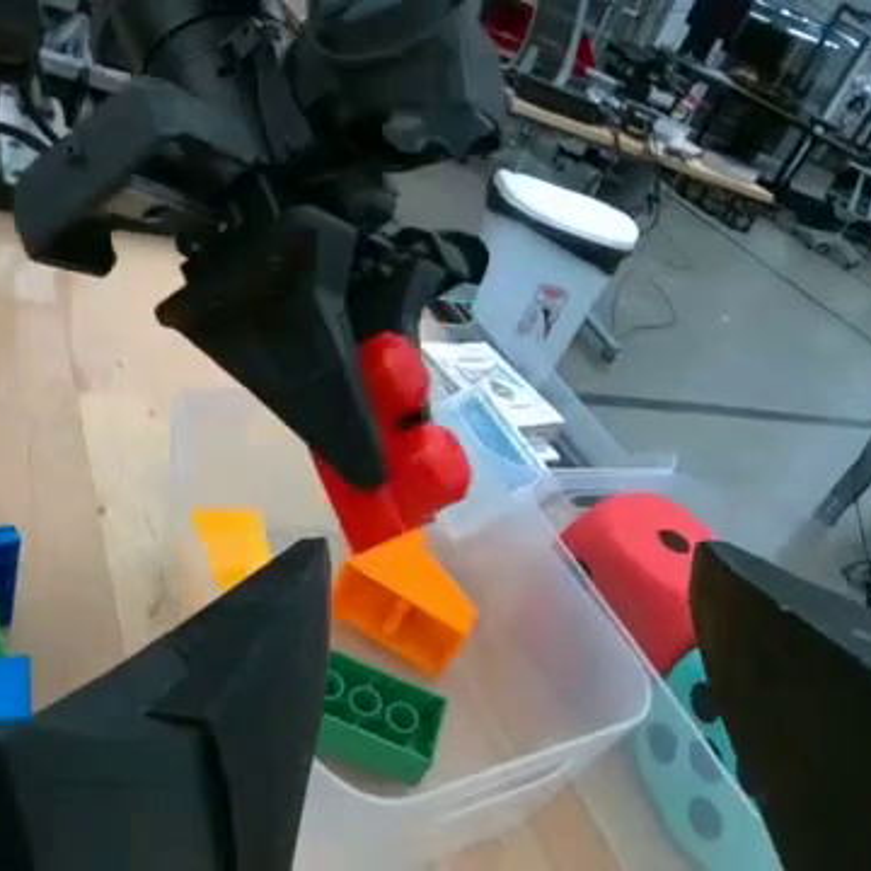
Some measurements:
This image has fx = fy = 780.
1. If I'm looking into the lens and want the orange block seen at (x=400, y=601) moved next to the red block seen at (x=637, y=535), do I move it to my right or left?
left
2. Moving the red block seen at (x=637, y=535) which way, right or left, would make it more off-centre in the picture?
right
